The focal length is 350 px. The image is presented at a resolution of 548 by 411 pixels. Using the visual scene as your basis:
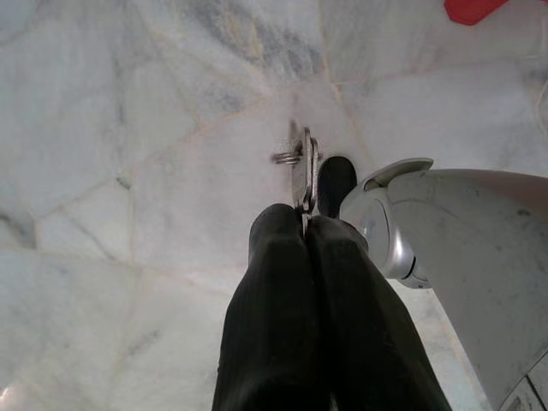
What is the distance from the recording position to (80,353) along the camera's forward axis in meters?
0.704

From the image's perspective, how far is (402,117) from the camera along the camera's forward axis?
61.1 centimetres

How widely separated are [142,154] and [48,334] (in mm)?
422

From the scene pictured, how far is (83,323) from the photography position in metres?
0.696

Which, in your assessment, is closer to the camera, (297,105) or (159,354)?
(297,105)

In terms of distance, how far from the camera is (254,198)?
644 mm

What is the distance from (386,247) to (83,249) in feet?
2.038

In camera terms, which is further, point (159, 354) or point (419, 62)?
point (159, 354)

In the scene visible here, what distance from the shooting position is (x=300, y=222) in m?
0.089

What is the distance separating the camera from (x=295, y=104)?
620 mm

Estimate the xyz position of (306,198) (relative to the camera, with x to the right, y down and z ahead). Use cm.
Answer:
(0.9, -0.2, 10.1)

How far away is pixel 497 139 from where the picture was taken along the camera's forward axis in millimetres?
609

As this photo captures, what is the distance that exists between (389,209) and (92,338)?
2.255 feet

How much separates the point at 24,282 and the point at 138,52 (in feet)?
1.674

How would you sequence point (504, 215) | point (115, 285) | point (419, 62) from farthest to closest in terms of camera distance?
point (115, 285) → point (419, 62) → point (504, 215)

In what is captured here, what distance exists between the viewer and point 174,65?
2.062 ft

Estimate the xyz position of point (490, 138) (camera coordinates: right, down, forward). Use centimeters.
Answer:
(37.9, -11.9, 60.9)

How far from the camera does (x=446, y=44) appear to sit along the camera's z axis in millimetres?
595

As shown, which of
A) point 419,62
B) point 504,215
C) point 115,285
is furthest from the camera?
point 115,285

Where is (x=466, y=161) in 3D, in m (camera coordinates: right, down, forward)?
(0.338, -0.078, 0.614)

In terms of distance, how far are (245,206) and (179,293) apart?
21.5 centimetres

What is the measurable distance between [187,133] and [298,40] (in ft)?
0.850

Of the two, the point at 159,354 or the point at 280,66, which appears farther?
the point at 159,354
